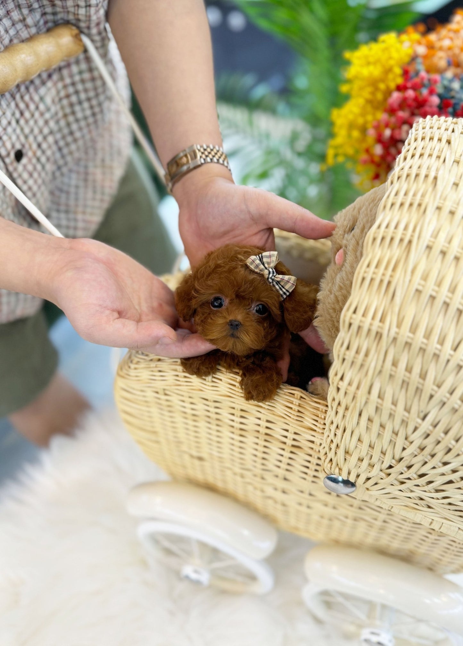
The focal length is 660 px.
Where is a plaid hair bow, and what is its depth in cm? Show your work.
Pixel: (270, 272)
Edges: (255, 256), (290, 292)
Size in the image = sqrt((290 - 255)^2 + (292 - 256)^2) = 50 px
True size: about 4.0 cm
Distance from the camera = focal length * true size / size in the image = 660 * 4.0 / 50 = 52.8 cm
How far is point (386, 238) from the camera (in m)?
0.422
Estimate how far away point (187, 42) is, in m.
0.638
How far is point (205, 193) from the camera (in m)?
0.623
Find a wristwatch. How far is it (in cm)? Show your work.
Pixel: (193, 161)
Edges: (164, 175), (223, 148)
Size in the image = sqrt((223 - 164)^2 + (175 - 148)^2) = 65 px
True size: about 6.2 cm
Distance from the camera = focal length * true size / size in the image = 660 * 6.2 / 65 = 63.0 cm
